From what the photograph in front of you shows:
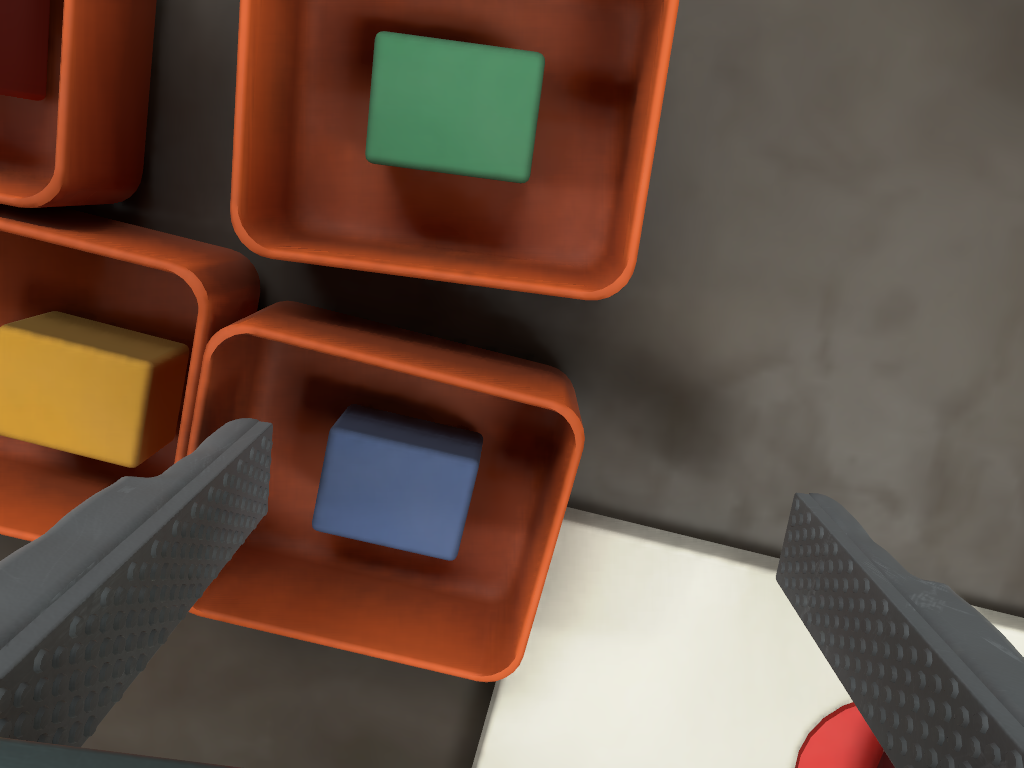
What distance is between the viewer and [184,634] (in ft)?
0.859

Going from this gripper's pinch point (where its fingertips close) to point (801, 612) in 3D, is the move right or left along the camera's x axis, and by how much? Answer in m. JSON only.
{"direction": "right", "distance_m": 0.062}

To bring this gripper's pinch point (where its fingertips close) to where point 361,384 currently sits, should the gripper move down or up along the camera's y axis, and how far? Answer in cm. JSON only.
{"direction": "up", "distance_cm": 2.9}

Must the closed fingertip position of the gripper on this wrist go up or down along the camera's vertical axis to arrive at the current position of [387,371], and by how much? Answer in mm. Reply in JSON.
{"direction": "up", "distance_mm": 33}

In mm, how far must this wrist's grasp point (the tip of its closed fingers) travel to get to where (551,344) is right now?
52

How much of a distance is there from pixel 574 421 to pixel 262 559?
0.107 meters

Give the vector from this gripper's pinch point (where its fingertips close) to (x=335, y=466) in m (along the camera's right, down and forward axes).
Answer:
(-0.050, -0.008, 0.010)

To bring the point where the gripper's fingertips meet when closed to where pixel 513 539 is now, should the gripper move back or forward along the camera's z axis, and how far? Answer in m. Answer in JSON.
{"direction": "forward", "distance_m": 0.043}

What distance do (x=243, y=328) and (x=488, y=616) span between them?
110mm

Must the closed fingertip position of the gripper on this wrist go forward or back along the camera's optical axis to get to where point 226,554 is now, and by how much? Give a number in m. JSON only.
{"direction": "back", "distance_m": 0.028}

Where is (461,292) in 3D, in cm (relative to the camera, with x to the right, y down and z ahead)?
(-1.4, -2.6, 23.4)

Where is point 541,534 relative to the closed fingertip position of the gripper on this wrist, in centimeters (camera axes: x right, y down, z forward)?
(0.4, 1.0, 1.2)

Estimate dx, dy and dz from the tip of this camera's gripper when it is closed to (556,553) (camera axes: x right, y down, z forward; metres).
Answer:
(0.009, 0.020, 0.033)

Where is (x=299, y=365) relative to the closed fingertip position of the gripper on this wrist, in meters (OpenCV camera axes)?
(-0.065, -0.035, 0.032)

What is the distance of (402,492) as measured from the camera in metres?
0.217

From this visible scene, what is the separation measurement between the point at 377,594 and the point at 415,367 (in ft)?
0.262

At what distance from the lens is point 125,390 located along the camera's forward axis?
21.2cm

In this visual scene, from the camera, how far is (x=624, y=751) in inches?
10.00

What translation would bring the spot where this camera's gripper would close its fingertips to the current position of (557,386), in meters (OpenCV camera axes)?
(0.008, -0.029, 0.006)

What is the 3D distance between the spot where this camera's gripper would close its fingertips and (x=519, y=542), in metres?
0.046
